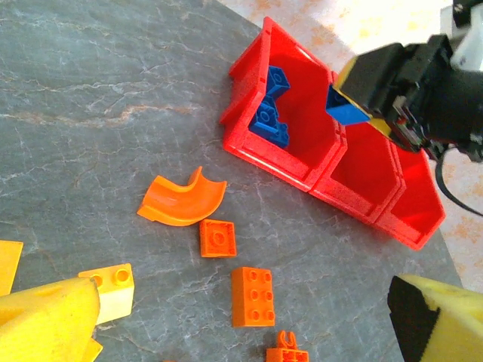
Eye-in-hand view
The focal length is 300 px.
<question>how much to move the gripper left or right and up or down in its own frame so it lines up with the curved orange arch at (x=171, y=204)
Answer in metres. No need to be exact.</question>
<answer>0.06 meters to the left / 0.05 meters down</answer>
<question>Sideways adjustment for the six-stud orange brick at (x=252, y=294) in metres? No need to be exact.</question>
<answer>0.01 meters to the right</answer>
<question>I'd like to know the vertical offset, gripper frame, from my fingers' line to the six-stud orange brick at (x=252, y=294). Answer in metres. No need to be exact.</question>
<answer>0.12 meters down</answer>
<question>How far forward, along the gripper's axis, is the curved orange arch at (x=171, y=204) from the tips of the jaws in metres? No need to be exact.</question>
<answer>0.15 meters</answer>
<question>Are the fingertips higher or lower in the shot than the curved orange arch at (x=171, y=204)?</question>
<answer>lower</answer>
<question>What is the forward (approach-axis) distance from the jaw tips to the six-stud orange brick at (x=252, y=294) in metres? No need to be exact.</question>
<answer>0.12 meters</answer>
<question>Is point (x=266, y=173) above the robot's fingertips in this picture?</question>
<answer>yes</answer>
